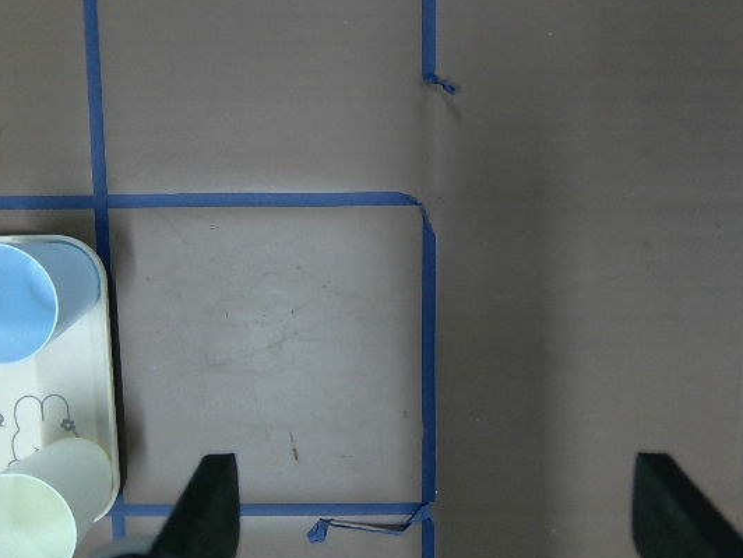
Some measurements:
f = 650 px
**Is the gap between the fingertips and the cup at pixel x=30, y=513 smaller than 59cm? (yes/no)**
yes

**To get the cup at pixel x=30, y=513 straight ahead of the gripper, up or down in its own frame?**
down

